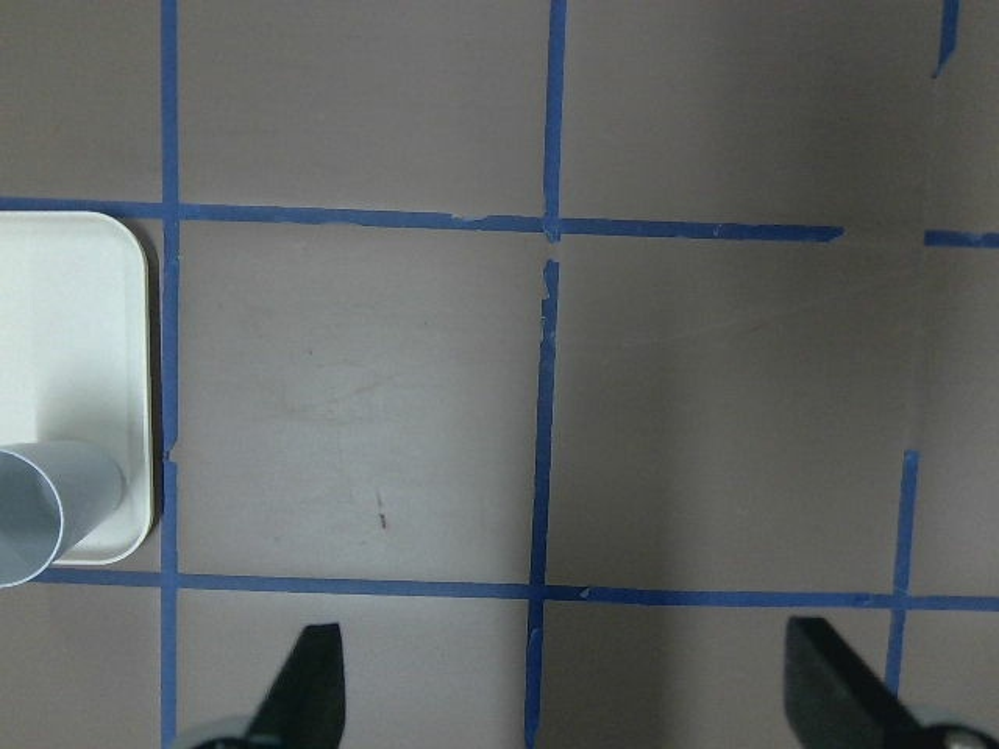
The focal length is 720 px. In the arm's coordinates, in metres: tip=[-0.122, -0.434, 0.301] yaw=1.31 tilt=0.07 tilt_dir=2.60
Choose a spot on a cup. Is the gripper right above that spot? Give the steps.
Cup: pixel (64, 484)
Going straight down, the gripper lands at: (517, 445)
Offset right in the image: about -0.250 m
Offset up in the image: about -0.005 m
Image right, in the arm's axes = (cos(yaw), sin(yaw)) = (cos(1.31), sin(1.31)) = (0.258, 0.966)
Image up, in the arm's axes = (-sin(yaw), cos(yaw)) = (-0.966, 0.258)
Move = offset right * image right + offset up * image up = -0.250 * (0.258, 0.966) + (-0.005) * (-0.966, 0.258) = (-0.060, -0.243) m
New position = tip + move = (-0.122, -0.434) + (-0.060, -0.243) = (-0.182, -0.677) m
Length of the move = sqrt((-0.060)^2 + (-0.243)^2) = 0.250 m
Lined up (within 0.02 m)? 0.250 >= 0.02, so no
